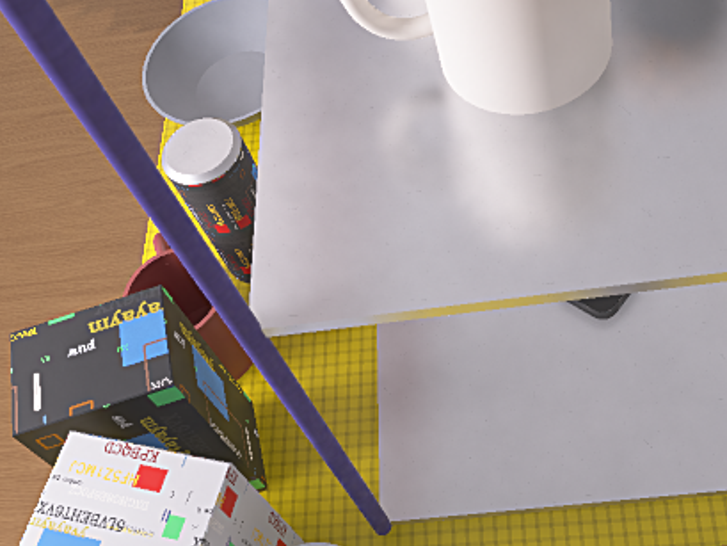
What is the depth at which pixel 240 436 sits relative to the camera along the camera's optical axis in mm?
651

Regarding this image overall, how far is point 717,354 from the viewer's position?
0.647m

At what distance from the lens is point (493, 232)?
42.9 cm

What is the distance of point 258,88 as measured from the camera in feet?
2.808

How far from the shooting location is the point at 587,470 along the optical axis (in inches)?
24.81

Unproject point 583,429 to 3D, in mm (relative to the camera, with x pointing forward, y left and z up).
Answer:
(643, -135, -96)

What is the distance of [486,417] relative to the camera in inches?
26.07

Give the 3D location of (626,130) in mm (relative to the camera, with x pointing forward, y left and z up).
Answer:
(439, -112, 61)

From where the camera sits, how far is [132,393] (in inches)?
21.52

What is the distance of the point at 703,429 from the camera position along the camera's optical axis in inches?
24.64

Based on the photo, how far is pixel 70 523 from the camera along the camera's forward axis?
1.666ft
